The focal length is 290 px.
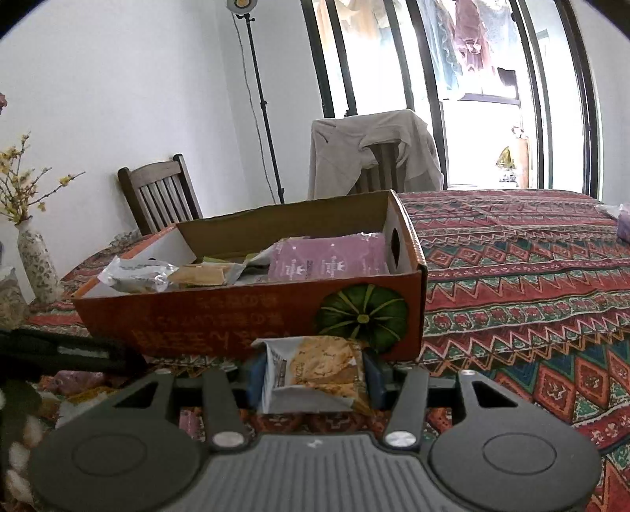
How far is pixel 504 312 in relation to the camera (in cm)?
21.1

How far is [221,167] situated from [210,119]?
11.77 inches

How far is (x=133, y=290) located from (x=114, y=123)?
0.912 metres

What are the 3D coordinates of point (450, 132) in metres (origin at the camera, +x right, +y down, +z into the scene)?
(1.559, -1.769, 2.819)

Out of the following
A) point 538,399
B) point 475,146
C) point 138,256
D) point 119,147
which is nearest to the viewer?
point 538,399

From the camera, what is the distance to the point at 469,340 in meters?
0.194

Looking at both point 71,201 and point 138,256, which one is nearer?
point 138,256

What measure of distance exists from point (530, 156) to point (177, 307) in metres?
4.171

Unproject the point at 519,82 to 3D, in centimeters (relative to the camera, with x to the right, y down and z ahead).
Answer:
(250.3, -249.8, 228.2)

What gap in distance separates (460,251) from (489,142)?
3.646 m

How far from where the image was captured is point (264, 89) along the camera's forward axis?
1586mm

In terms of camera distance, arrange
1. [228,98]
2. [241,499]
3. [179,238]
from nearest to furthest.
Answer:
[241,499]
[179,238]
[228,98]

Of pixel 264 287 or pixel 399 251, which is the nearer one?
pixel 264 287

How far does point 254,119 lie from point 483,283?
1.885 meters

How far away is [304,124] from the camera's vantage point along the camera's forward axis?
1710 millimetres

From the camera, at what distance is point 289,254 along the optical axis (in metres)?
0.213

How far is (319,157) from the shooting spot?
3.658ft

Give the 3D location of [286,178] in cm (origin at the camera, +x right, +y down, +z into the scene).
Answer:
(-19.7, -70.2, 184.3)

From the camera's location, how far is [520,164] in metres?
2.861

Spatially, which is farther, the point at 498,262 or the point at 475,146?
the point at 475,146

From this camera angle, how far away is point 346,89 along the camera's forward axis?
5.333ft

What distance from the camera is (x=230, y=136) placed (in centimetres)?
165.1

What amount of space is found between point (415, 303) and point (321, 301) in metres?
0.056
